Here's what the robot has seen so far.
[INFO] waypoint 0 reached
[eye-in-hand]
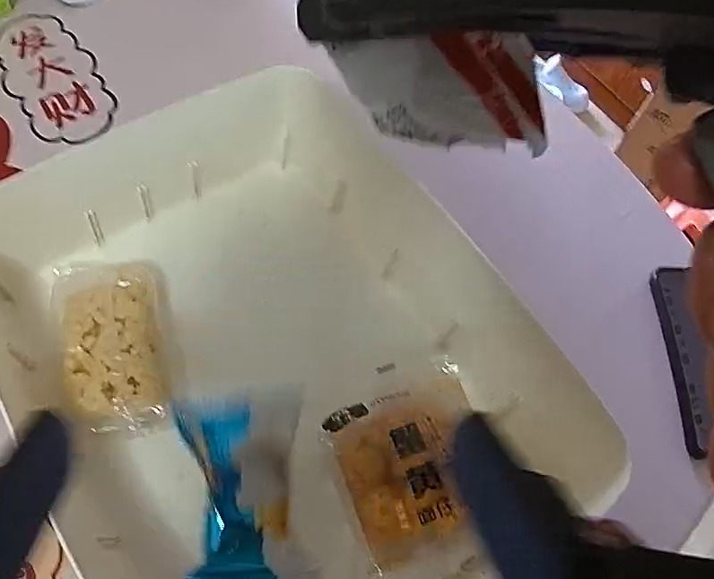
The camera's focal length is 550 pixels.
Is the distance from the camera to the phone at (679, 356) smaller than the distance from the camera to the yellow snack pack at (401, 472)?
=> no
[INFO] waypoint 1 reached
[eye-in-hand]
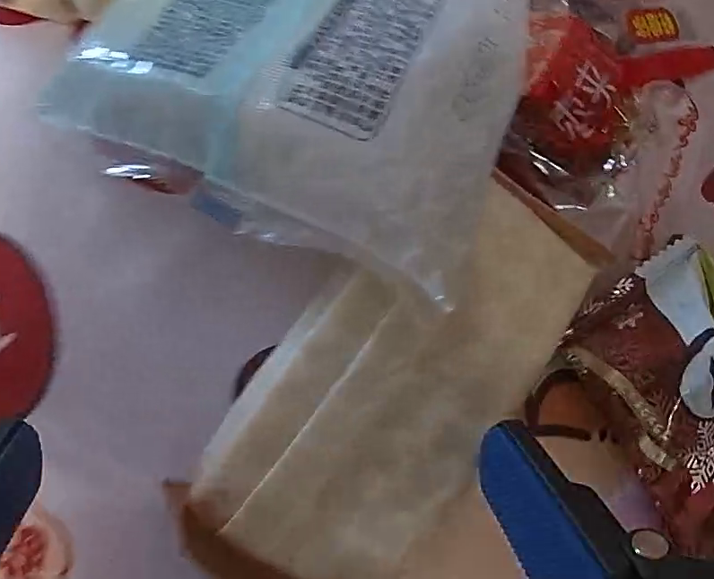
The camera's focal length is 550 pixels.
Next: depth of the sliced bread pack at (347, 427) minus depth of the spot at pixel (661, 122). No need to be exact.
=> -0.03 metres
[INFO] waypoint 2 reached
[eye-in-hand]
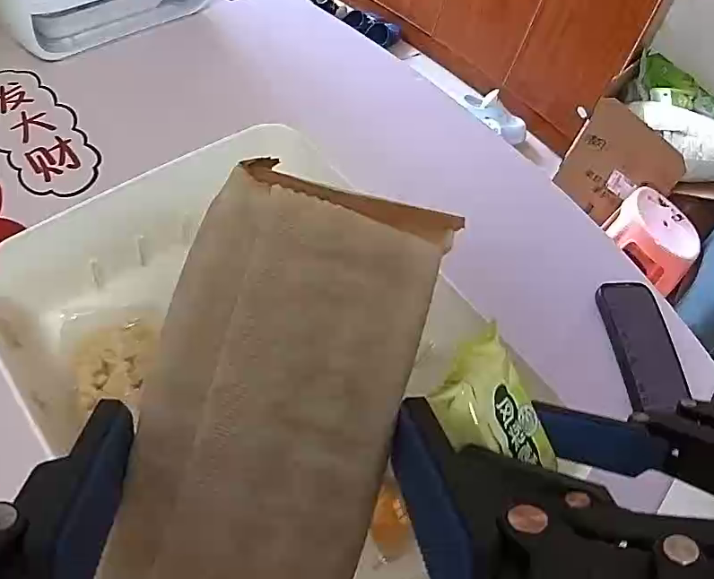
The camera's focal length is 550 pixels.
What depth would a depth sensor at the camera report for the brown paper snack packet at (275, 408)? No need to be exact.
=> 0.11 metres
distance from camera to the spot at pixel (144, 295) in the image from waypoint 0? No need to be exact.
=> 0.30 metres
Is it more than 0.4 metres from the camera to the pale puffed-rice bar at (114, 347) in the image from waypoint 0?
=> no
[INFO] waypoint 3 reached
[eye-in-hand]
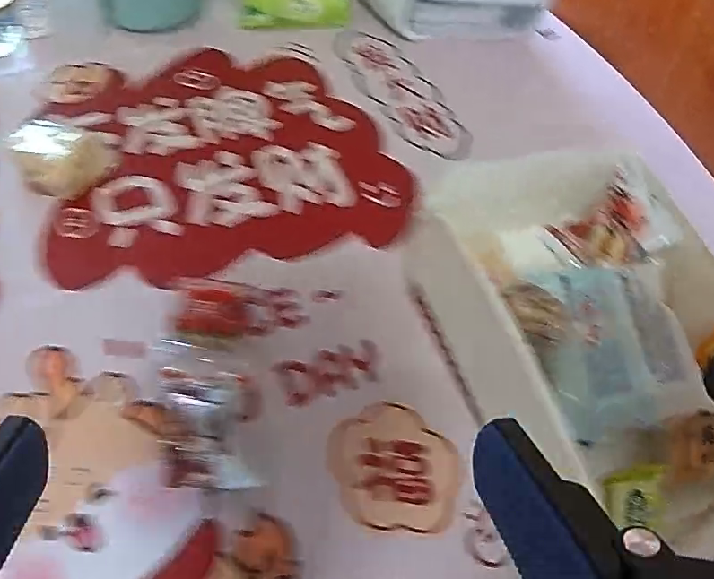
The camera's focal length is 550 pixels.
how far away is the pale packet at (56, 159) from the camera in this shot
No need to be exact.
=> 0.38 metres
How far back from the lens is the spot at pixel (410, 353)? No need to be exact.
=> 0.39 metres
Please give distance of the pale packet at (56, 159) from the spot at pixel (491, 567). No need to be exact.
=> 0.44 metres
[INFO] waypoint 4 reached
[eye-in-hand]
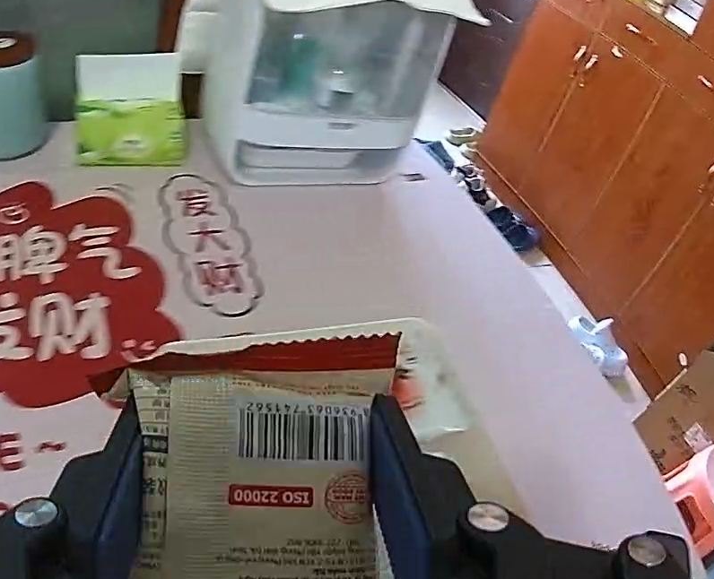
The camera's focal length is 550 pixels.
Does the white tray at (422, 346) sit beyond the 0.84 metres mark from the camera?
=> no
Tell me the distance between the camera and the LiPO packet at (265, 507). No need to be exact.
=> 0.10 metres
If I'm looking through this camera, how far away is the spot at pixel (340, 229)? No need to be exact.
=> 0.65 metres
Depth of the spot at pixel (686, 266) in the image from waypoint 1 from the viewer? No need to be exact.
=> 0.13 metres
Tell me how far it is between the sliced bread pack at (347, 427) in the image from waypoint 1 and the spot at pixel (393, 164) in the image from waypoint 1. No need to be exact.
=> 0.06 metres
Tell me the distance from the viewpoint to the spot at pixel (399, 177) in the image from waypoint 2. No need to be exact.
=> 0.51 metres
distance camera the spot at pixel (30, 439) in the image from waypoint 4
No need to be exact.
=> 0.35 metres
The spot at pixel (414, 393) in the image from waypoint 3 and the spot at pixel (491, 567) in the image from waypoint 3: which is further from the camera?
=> the spot at pixel (414, 393) in the image from waypoint 3
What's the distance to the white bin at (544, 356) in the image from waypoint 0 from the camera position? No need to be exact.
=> 0.27 metres
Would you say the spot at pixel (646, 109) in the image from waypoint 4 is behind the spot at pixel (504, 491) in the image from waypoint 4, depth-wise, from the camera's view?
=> yes
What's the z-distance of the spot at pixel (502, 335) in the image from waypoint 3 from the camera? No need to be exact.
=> 0.32 metres
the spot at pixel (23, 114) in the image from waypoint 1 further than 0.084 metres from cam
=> yes
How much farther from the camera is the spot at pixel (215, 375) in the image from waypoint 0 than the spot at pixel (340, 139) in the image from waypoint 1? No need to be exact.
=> 0.20 metres
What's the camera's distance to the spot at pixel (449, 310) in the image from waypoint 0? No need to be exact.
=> 0.33 metres
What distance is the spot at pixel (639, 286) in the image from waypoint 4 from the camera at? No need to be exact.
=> 1.81 metres
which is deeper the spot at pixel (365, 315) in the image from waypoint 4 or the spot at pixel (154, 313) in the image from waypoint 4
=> the spot at pixel (365, 315) in the image from waypoint 4
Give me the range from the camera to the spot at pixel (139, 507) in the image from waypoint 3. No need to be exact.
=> 0.29 metres
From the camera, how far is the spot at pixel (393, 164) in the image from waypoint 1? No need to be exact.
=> 0.11 metres
